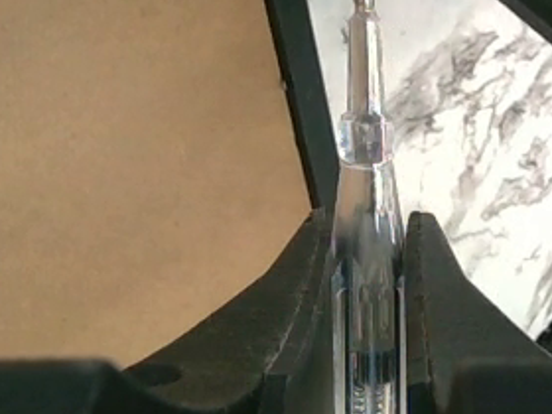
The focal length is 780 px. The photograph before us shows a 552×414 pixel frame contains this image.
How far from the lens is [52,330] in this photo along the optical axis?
0.259 meters

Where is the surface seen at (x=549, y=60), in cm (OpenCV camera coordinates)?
(15.8, -8.5, 42.6)

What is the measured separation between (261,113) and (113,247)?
71 mm

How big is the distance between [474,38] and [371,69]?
0.898 ft

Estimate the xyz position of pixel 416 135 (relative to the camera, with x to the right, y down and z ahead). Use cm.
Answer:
(6.8, -3.4, 36.5)

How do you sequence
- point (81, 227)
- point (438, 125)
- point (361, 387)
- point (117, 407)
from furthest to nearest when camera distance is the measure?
1. point (438, 125)
2. point (81, 227)
3. point (361, 387)
4. point (117, 407)

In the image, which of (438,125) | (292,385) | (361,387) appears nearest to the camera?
(292,385)

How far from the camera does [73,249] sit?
0.841 feet

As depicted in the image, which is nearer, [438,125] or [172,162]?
[172,162]

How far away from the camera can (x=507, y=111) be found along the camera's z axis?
0.410 meters

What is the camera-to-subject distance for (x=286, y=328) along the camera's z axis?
0.302 feet

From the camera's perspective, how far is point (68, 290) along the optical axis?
0.259 m

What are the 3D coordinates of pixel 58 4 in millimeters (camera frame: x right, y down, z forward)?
(-63, -59, 233)

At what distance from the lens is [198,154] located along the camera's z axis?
276 millimetres

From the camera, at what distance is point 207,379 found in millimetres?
76

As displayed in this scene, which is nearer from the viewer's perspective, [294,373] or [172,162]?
[294,373]

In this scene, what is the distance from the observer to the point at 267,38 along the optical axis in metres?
0.283

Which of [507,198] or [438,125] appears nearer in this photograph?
[438,125]

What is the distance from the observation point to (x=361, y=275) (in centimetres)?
12.2

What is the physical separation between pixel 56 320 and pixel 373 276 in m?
0.162

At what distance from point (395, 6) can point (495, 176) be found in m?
0.128

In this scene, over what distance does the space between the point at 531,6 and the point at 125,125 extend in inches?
5.22

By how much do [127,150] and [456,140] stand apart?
0.189 meters
